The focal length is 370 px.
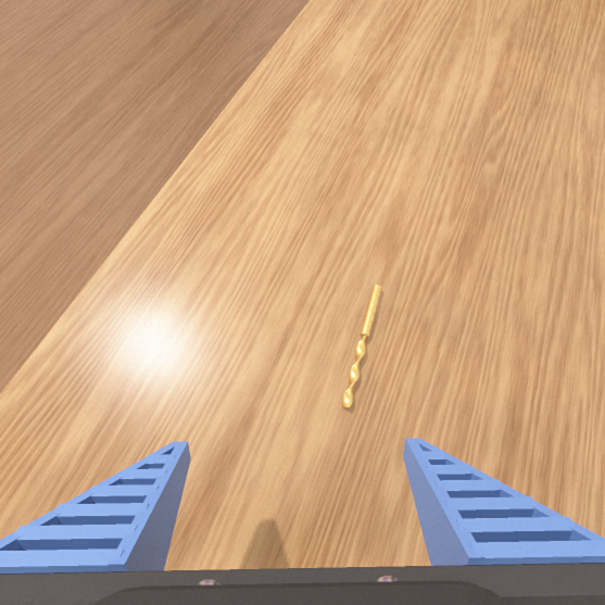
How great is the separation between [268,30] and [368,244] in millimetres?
1588

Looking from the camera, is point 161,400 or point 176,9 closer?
point 161,400

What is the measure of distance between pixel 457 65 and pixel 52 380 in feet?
1.194

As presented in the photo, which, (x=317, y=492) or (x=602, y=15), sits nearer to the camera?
(x=317, y=492)

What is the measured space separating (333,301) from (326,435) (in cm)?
7.1

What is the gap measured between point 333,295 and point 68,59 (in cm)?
162.9

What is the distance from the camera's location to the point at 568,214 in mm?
243

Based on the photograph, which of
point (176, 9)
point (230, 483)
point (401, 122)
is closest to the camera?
point (230, 483)

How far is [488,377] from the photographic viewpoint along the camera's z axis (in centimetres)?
19.4

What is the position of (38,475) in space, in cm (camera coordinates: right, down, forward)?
(-11.7, 7.7, 16.5)

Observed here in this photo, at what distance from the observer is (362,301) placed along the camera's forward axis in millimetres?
209

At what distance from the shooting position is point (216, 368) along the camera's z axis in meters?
0.189

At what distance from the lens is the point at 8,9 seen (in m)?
1.423

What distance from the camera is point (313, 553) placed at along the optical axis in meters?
0.157

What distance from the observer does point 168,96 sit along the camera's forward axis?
1254mm

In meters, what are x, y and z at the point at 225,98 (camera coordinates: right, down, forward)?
(-0.261, -0.692, 1.262)

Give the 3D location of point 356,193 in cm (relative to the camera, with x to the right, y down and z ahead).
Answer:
(3.6, -7.1, 24.3)

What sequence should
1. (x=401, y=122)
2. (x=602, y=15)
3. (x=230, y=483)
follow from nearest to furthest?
(x=230, y=483), (x=401, y=122), (x=602, y=15)

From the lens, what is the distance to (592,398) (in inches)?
7.54

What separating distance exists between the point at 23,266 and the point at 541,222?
112.7 cm

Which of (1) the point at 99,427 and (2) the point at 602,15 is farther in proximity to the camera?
(2) the point at 602,15

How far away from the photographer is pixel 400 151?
26.1 centimetres

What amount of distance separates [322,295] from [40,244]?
105.7 centimetres
